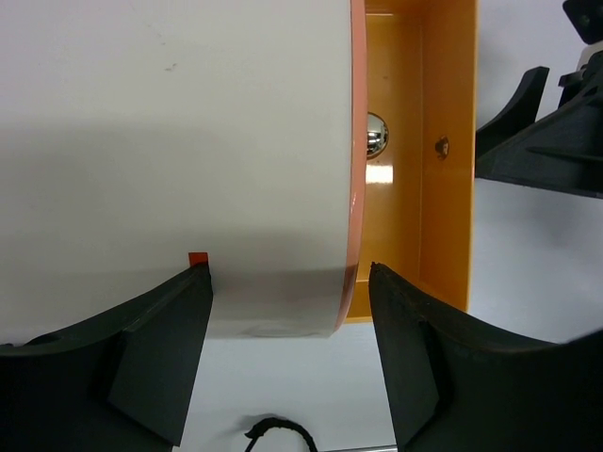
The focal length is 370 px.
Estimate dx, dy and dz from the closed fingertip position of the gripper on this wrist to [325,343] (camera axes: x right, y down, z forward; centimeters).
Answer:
(2.9, 11.0, 25.6)

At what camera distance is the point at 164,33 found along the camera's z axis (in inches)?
4.79

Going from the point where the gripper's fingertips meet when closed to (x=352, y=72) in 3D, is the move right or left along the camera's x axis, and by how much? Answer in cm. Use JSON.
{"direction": "right", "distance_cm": 2.3}

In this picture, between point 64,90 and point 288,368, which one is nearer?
point 64,90

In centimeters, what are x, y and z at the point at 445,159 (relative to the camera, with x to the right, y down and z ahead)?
(9.5, -4.5, 25.0)

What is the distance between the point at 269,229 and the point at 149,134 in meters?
0.053

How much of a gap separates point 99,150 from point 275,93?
0.063 metres

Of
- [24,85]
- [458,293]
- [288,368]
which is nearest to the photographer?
[24,85]

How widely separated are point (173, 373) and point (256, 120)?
0.277 feet

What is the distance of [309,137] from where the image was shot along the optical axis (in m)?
0.128

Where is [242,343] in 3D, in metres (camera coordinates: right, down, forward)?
(-0.067, 0.126, 0.397)

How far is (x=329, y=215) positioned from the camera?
0.135m

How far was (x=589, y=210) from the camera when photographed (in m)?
0.420

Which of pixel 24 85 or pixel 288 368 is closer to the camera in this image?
pixel 24 85

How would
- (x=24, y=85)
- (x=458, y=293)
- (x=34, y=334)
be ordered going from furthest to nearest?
(x=458, y=293) > (x=34, y=334) > (x=24, y=85)

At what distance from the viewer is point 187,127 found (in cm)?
12.6

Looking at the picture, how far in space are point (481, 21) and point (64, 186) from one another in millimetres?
420

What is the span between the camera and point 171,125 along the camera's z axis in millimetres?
125

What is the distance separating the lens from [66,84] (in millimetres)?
122

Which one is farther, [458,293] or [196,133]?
[458,293]

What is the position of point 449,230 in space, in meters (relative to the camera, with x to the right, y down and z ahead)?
(0.097, 0.003, 0.246)

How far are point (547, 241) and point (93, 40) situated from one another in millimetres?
465

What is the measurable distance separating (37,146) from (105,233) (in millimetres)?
36

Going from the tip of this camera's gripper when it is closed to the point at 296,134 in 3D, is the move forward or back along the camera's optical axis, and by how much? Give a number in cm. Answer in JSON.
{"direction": "back", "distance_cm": 2.2}

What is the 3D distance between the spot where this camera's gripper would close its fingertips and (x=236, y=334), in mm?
36

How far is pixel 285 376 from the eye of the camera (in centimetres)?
40.5

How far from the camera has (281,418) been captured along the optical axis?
0.410 m
